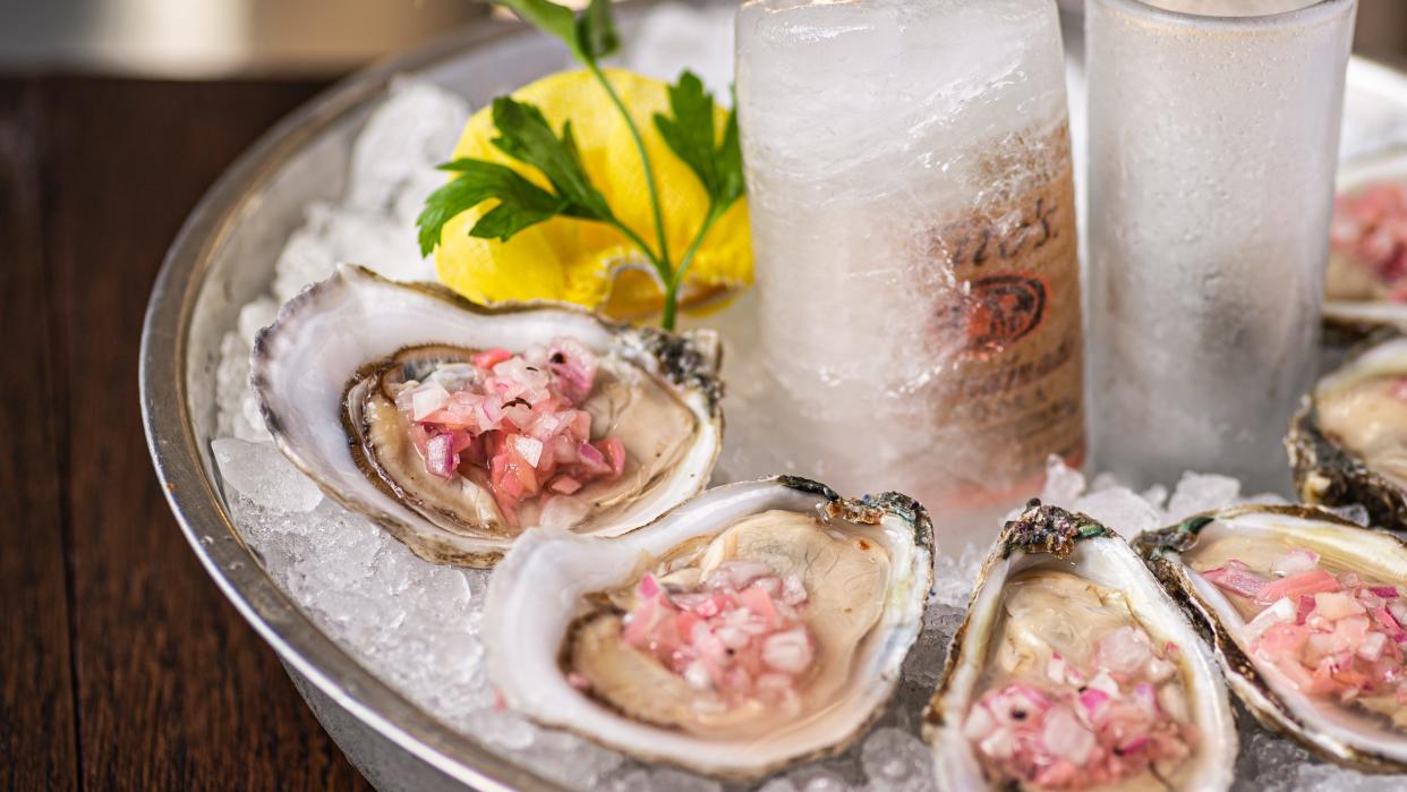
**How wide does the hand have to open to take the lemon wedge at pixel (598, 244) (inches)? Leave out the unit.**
2.3

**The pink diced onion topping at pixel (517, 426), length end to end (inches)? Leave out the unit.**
1.6

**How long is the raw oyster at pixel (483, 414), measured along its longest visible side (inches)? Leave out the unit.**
3.3

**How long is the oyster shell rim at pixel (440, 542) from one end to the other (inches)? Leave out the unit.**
3.3

